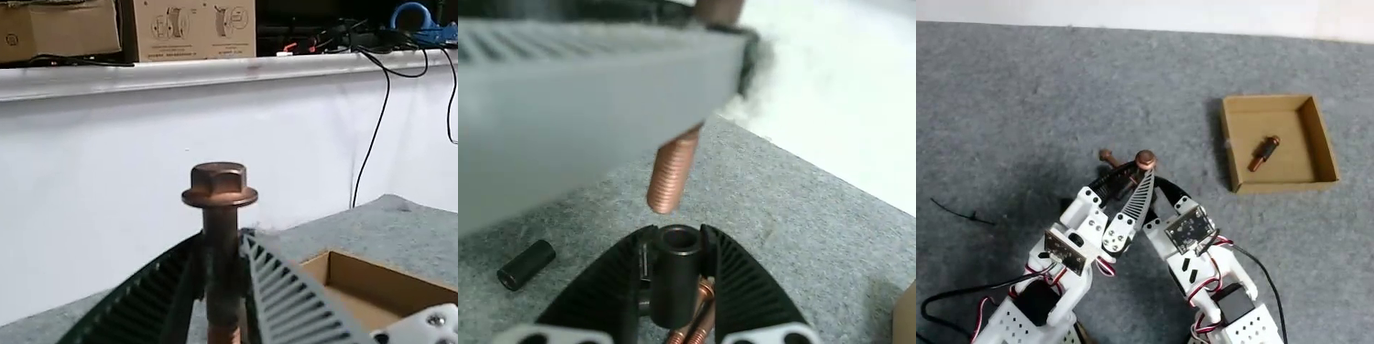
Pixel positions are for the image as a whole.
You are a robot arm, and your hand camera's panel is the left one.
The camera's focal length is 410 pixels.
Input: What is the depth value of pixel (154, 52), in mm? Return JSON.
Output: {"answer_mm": 512}
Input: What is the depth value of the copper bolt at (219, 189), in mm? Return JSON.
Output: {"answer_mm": 116}
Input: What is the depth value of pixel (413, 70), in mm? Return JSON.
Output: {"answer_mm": 808}
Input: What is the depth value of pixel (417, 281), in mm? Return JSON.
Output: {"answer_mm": 397}
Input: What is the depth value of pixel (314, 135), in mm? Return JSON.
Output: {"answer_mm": 699}
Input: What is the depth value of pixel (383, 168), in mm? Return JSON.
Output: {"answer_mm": 816}
